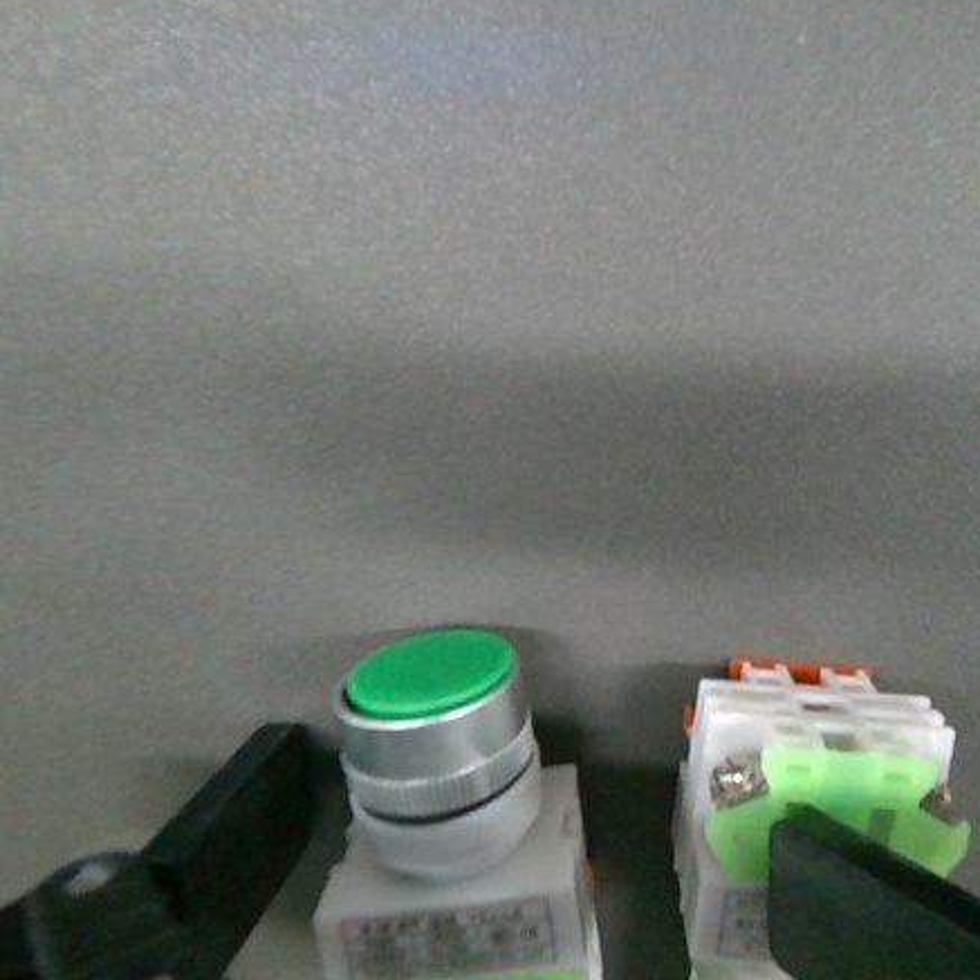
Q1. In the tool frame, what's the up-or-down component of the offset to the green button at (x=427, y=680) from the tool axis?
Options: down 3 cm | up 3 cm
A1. up 3 cm

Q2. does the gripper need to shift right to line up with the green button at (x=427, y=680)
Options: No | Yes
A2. No

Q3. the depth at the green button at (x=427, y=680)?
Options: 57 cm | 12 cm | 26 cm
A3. 12 cm

